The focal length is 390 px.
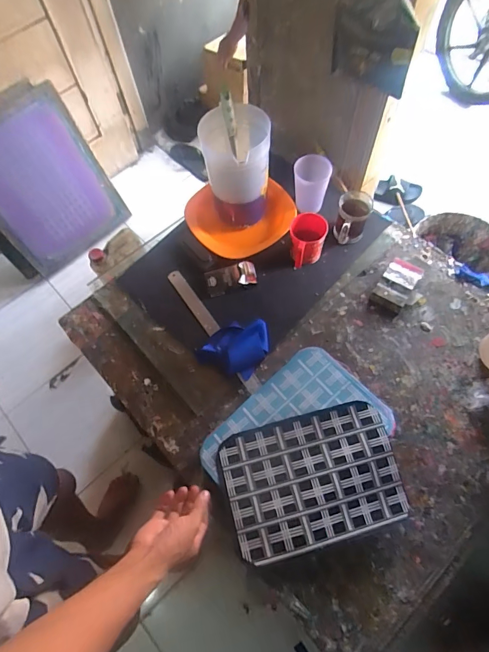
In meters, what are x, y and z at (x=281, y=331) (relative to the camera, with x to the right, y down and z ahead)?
(0.073, 0.011, 0.783)

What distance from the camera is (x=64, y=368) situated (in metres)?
1.522

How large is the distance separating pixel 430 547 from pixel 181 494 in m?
0.402

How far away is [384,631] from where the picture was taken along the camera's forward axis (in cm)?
58.7

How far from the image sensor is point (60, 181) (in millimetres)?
1553

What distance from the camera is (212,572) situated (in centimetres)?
119.8

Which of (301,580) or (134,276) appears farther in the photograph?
(134,276)

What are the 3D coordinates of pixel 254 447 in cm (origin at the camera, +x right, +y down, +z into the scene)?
(1.6, 19.6, 63.4)

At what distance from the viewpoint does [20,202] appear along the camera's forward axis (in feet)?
4.981

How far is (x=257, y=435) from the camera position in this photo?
0.640 metres

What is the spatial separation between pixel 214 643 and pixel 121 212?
160.0cm

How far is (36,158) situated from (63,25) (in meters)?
0.458

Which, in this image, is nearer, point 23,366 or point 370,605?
point 370,605

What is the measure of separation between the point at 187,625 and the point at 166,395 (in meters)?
0.869

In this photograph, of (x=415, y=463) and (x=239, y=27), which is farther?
(x=239, y=27)

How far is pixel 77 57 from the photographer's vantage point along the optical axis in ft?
4.767

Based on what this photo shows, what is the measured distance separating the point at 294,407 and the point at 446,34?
195.2cm

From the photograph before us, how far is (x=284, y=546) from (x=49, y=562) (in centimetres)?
32.8

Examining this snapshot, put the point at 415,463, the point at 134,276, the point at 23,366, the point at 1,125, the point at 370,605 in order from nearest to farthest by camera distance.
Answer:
the point at 370,605 → the point at 415,463 → the point at 134,276 → the point at 1,125 → the point at 23,366

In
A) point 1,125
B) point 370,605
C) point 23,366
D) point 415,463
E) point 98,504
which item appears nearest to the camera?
point 370,605

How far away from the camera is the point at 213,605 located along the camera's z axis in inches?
46.38

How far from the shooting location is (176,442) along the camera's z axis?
70.7cm

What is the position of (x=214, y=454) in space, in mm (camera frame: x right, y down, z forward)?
(-49, 206, 632)
